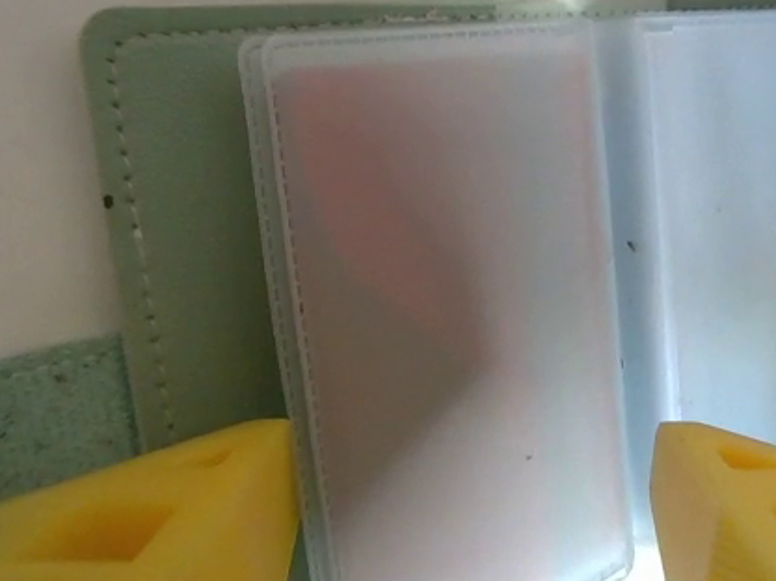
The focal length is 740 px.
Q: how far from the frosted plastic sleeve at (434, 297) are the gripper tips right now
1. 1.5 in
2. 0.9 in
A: 2.
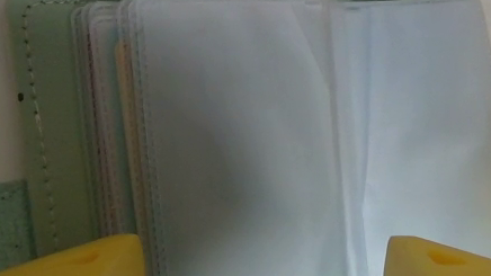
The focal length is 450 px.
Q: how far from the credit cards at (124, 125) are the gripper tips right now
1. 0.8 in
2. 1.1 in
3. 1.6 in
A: 3.
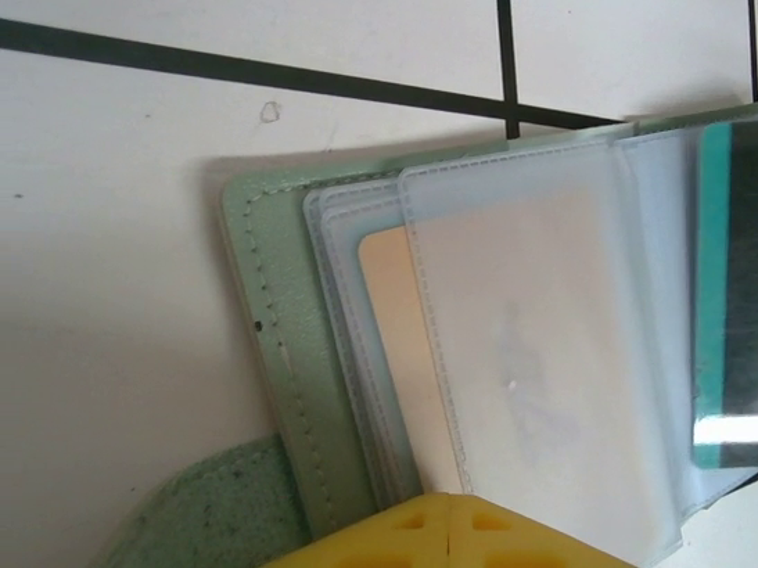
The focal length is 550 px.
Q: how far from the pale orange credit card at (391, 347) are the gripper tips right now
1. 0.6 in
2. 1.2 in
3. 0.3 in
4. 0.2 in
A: 2.
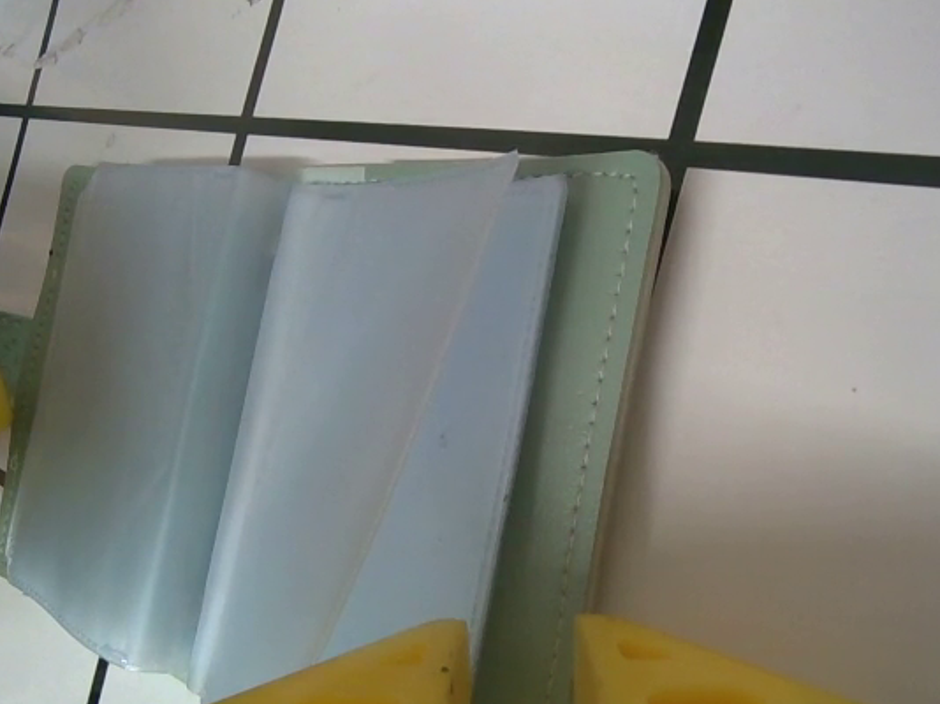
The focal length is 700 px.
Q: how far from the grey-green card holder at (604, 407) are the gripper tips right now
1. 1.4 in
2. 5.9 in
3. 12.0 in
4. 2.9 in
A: 1.
